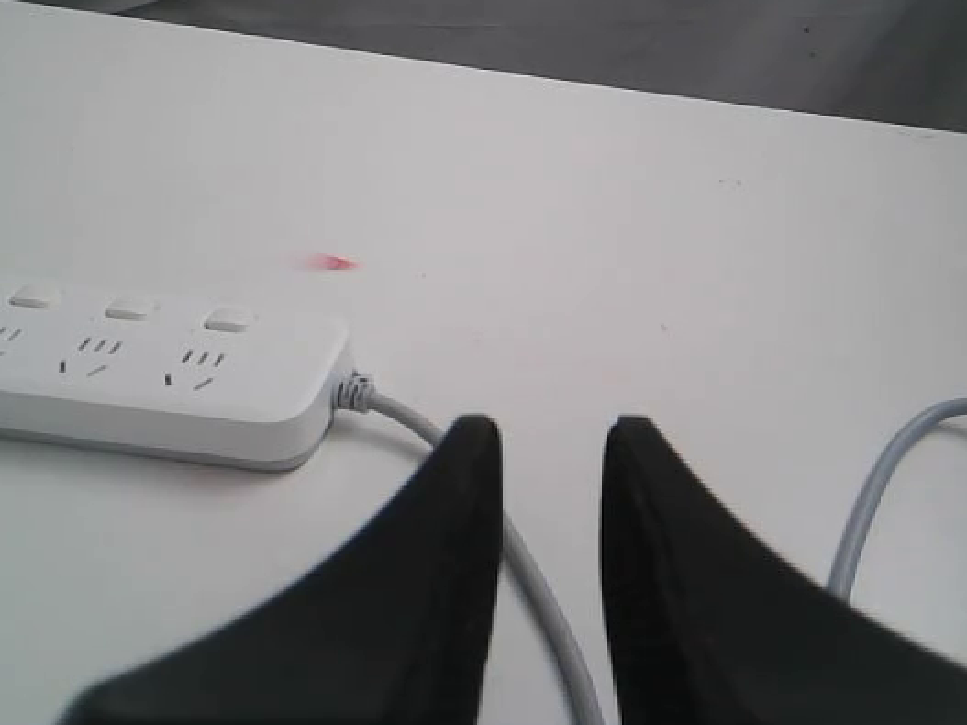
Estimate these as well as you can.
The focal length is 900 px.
Question: is the power strip more right than the gripper fingers
Answer: No

Question: Tell me how much farther the gripper must advance to line up with the power strip. [inches]
Answer: 8.5 in

